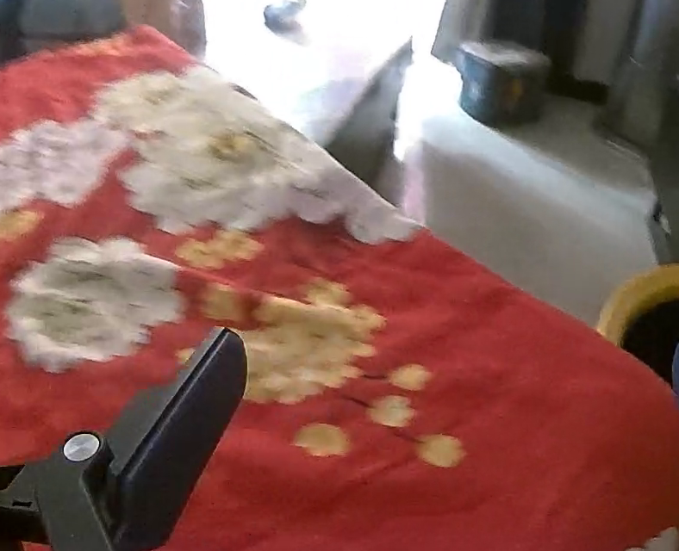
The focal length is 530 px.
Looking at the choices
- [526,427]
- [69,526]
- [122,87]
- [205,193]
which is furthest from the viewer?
[122,87]

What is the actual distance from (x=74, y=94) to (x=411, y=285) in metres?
0.429

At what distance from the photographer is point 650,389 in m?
0.222

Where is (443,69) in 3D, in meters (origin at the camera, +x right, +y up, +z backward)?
(0.421, 0.867, -2.076)

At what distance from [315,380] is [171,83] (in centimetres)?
39.4

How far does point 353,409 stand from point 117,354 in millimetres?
120

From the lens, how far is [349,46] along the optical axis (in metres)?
1.128

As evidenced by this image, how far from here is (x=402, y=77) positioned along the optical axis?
58.93 inches

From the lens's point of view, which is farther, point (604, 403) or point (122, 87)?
point (122, 87)

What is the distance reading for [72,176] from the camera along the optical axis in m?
0.367

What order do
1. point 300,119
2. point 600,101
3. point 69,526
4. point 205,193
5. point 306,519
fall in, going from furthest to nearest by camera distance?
point 600,101, point 300,119, point 205,193, point 306,519, point 69,526

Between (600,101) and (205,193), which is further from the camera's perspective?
(600,101)

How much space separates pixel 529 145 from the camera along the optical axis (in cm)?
168.7

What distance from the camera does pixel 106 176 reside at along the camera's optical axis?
0.368 meters

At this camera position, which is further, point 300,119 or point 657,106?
point 657,106

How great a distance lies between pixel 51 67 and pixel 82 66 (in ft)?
0.180

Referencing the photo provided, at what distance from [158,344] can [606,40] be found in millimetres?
2116

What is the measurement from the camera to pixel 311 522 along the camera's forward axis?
0.189 metres

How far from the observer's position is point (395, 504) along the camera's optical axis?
0.635ft

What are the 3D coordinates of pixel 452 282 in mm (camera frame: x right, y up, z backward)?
(63, -4, -291)

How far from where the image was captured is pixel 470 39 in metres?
1.900

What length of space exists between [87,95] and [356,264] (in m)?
0.374

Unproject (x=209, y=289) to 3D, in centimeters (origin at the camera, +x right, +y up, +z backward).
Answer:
(-7.1, -0.9, -28.2)
